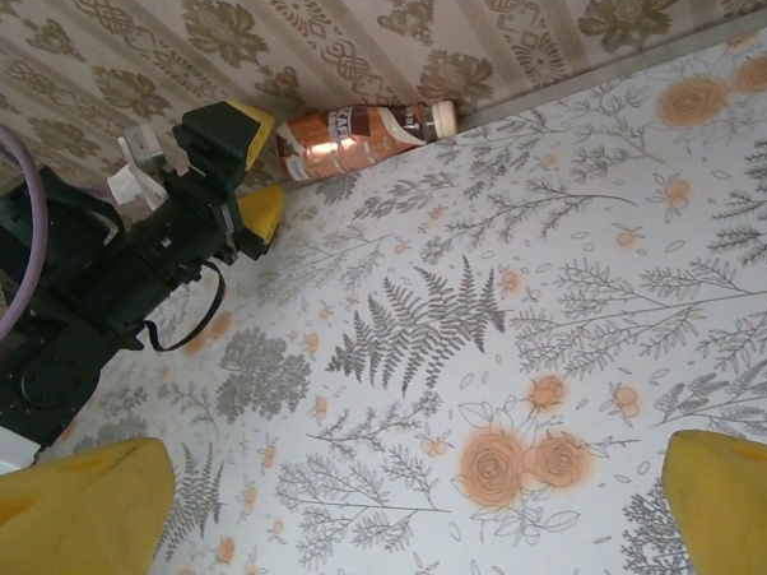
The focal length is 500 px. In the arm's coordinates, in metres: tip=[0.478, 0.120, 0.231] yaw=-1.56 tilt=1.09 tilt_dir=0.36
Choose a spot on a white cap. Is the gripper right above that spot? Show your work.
White cap: pixel (446, 123)
Going straight down, the gripper lands at: (649, 521)
Gap right in the image ≈ -0.086 m
Gap up in the image ≈ 0.315 m
Image right, in the arm's axes = (cos(yaw), sin(yaw)) = (cos(-1.56), sin(-1.56)) = (0.011, -1.000)
Image up, in the arm's axes = (-sin(yaw), cos(yaw)) = (1.000, 0.011)
Move = gap right × image right + gap up × image up = -0.086 × (0.011, -1.000) + 0.315 × (1.000, 0.011) = (0.314, 0.089) m
Target = tip + move = (0.478, 0.120) + (0.314, 0.089) = (0.792, 0.209) m
Distance to move = √(0.314² + 0.089²) = 0.326 m
Lined up (within 0.02 m)? 0.326 ≥ 0.02, so no
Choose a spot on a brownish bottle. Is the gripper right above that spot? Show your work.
Brownish bottle: pixel (324, 144)
Going straight down, the gripper lands at: (649, 521)
Gap right in the image ≈ -0.185 m
Gap up in the image ≈ 0.307 m
Image right, in the arm's axes = (cos(yaw), sin(yaw)) = (cos(-1.56), sin(-1.56)) = (0.011, -1.000)
Image up, in the arm's axes = (-sin(yaw), cos(yaw)) = (1.000, 0.011)
Move = gap right × image right + gap up × image up = -0.185 × (0.011, -1.000) + 0.307 × (1.000, 0.011) = (0.305, 0.188) m
Target = tip + move = (0.478, 0.120) + (0.305, 0.188) = (0.783, 0.308) m
Distance to move = √(0.305² + 0.188²) = 0.358 m
Lined up (within 0.02 m)? 0.358 ≥ 0.02, so no
